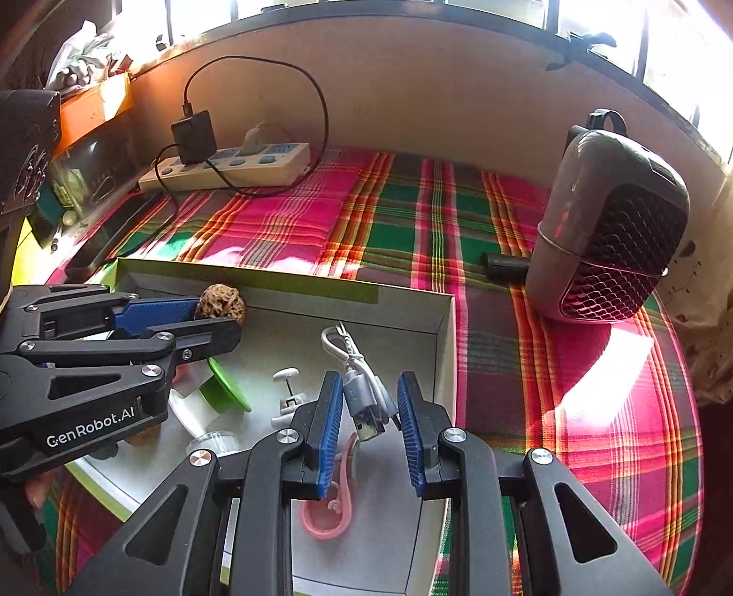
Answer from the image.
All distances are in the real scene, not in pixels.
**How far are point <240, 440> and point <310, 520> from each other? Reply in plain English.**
Point <240, 440> and point <310, 520> sit about 5.5 cm from each other.

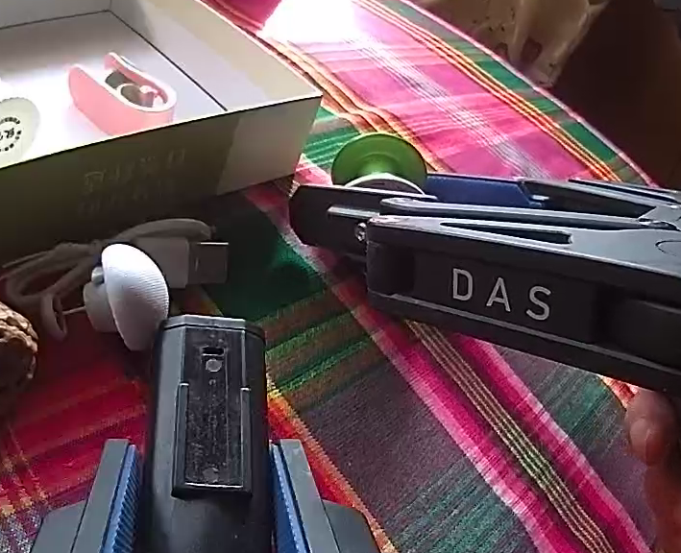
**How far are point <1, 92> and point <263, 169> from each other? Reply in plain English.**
Point <1, 92> and point <263, 169> sit about 9.0 cm from each other.

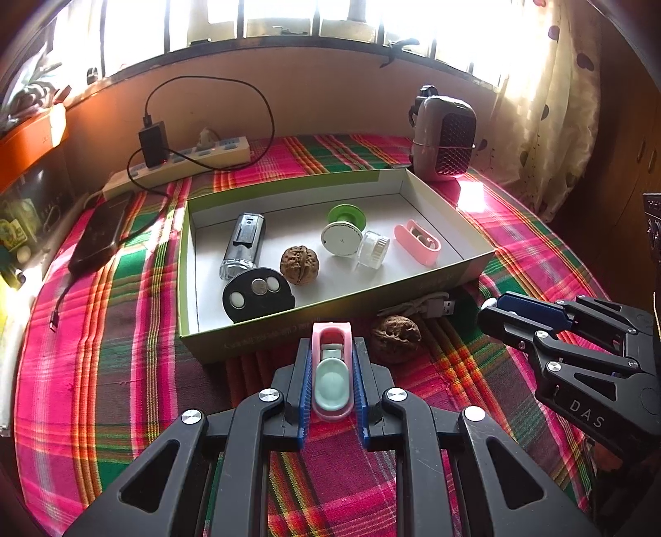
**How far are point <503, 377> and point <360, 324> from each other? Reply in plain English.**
Point <503, 377> and point <360, 324> sit about 11.6 cm from each other.

